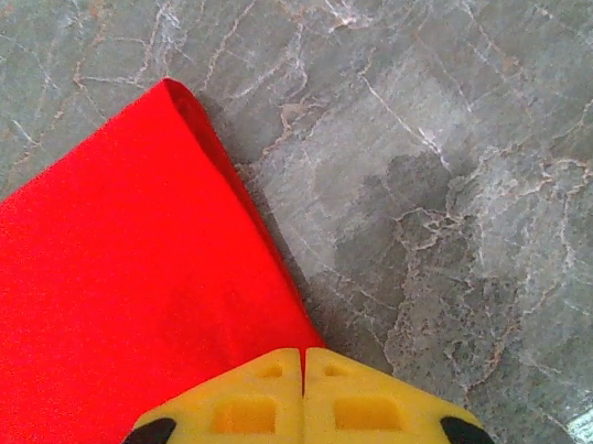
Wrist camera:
| distance from camera to the spot at (209, 82) | 4.7 inches |
| closer to camera (the spot at (335, 33) vs the spot at (18, 291)) | the spot at (335, 33) |
| depth to the spot at (353, 391) | 2.8 inches |
| the spot at (45, 1)-the spot at (562, 197) closer to camera | the spot at (562, 197) |
| sensor-to-spot at (368, 396) distance | 2.8 inches |
